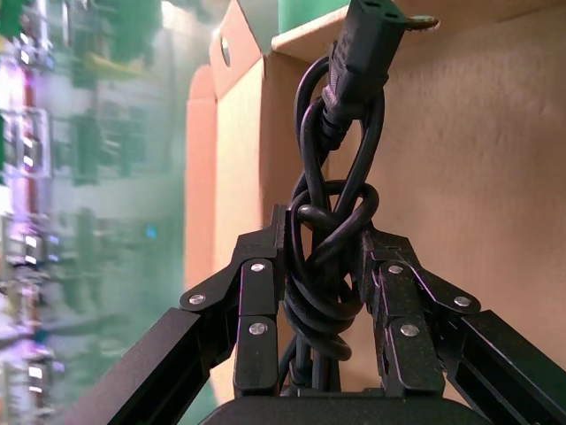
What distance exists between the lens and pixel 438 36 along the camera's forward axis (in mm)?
199

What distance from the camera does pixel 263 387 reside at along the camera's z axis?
8.4cm

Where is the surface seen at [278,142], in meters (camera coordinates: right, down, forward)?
(-0.003, -0.046, 0.254)

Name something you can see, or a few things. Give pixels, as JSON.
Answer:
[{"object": "power cord", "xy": [332, 221]}]

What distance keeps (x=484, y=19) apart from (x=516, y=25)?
0.58 inches

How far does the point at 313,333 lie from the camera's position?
0.155 metres

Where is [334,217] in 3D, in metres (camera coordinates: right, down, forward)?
(0.020, 0.002, 0.151)

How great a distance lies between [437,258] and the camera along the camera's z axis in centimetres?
20.7

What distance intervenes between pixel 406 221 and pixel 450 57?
0.297 feet

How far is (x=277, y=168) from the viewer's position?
0.255 metres

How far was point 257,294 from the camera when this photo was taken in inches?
4.38

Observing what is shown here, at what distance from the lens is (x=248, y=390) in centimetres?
8.4

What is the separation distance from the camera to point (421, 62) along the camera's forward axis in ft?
0.686
